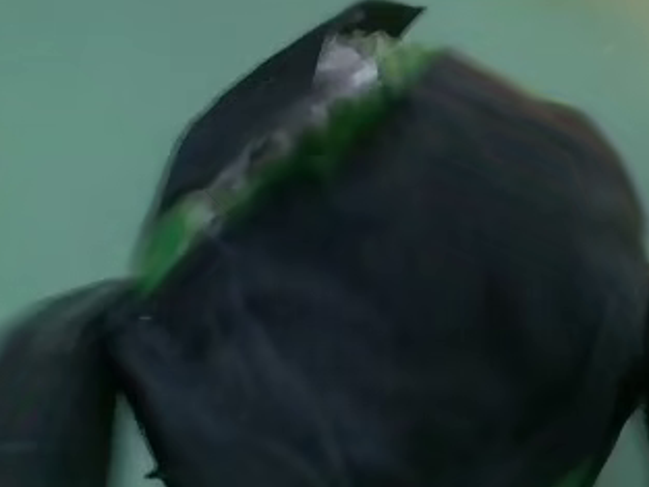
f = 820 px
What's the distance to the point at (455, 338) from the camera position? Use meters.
0.071 m.
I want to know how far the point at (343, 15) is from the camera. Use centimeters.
9.2 cm.
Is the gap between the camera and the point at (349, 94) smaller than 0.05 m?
No.
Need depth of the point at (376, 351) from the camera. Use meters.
0.071 m.
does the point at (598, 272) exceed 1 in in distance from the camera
Yes.
